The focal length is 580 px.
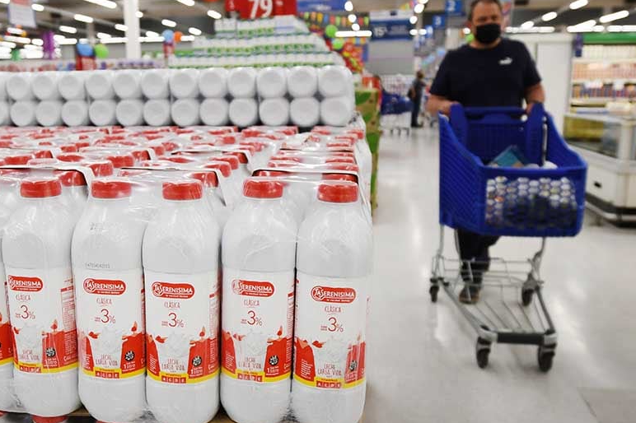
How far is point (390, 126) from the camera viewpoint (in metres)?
19.1

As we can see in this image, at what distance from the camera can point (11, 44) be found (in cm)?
3114

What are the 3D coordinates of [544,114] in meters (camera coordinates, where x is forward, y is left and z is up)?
(3.35, -1.25, 0.54)

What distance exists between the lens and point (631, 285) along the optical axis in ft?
14.2

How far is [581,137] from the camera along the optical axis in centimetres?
721

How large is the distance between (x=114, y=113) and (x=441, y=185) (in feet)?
8.53

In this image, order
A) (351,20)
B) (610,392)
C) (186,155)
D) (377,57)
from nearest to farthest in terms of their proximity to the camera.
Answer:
(186,155), (610,392), (351,20), (377,57)

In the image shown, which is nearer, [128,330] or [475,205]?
[128,330]

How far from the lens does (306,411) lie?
50.9 inches

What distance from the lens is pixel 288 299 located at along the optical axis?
4.15ft

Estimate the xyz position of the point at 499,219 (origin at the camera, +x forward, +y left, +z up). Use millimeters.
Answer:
(2914, -882, -40)

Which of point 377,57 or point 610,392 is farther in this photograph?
point 377,57

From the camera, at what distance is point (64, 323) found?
4.17ft

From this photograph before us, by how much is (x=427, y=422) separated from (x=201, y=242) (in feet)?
5.68

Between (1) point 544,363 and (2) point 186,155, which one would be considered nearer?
(2) point 186,155

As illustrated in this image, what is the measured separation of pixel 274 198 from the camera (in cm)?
129

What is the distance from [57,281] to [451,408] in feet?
6.51

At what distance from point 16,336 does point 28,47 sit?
1392 inches

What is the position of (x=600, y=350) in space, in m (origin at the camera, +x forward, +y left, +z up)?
(3.30, -1.54, -0.76)

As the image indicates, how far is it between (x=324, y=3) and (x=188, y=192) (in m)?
13.5

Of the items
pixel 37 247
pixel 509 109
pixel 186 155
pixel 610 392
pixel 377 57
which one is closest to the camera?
pixel 37 247

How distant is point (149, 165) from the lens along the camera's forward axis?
1616 mm

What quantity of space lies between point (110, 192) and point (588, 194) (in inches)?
248
